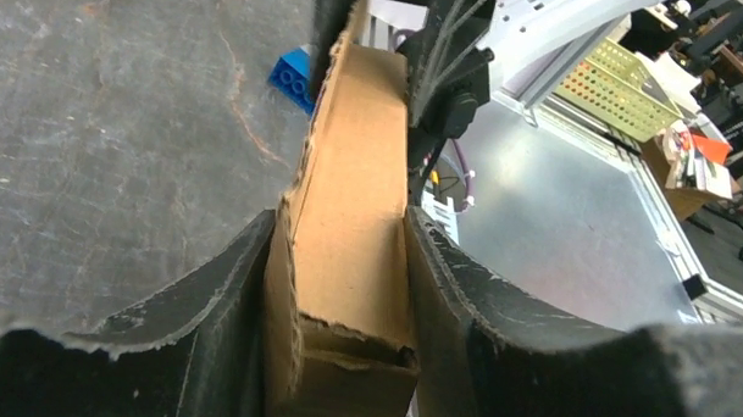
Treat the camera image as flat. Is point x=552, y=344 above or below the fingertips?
below

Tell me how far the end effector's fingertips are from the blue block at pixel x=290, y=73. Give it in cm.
39.9cm

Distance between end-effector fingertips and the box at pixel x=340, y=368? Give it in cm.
5.1cm

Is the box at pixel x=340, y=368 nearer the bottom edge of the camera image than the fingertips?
yes

